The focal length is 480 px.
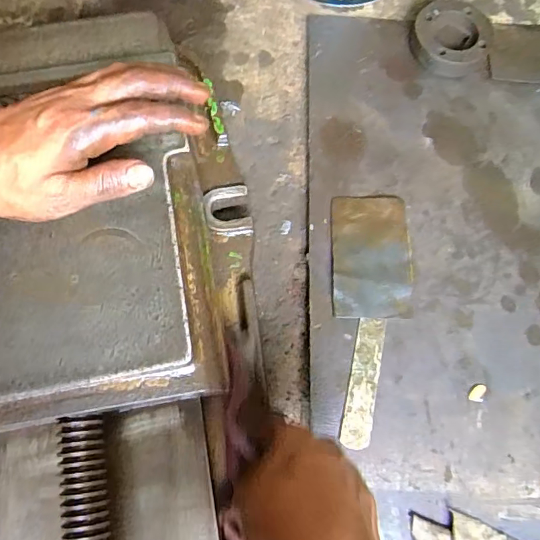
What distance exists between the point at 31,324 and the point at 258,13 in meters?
0.423

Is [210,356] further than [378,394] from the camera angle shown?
No

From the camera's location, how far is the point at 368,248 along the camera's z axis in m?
0.441

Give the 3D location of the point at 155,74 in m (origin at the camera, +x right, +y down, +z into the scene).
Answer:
(-0.070, -0.119, 0.295)

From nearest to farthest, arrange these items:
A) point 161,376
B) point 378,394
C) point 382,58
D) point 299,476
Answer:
point 299,476 → point 161,376 → point 378,394 → point 382,58

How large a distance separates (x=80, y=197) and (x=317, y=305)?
0.730ft

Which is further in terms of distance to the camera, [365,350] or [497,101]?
[497,101]

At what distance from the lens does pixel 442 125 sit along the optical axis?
1.618ft

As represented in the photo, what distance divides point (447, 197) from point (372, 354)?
174mm

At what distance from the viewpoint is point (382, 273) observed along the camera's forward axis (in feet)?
1.428

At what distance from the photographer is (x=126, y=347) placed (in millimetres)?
299

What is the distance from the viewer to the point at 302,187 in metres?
0.477

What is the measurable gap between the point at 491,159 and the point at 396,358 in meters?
0.227

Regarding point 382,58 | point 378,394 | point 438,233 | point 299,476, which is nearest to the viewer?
point 299,476

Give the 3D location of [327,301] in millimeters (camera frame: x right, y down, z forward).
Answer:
(51, 28, 429)

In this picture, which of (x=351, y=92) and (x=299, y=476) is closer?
(x=299, y=476)

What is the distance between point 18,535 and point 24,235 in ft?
0.642

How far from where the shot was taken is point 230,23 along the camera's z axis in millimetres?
541

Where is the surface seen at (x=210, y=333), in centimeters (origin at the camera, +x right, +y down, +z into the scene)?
(-4.0, 4.3, 32.4)

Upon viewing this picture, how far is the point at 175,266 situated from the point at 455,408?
0.267 metres

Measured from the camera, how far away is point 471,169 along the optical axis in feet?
1.571

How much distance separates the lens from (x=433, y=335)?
1.396 ft

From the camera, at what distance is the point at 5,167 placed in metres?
0.273
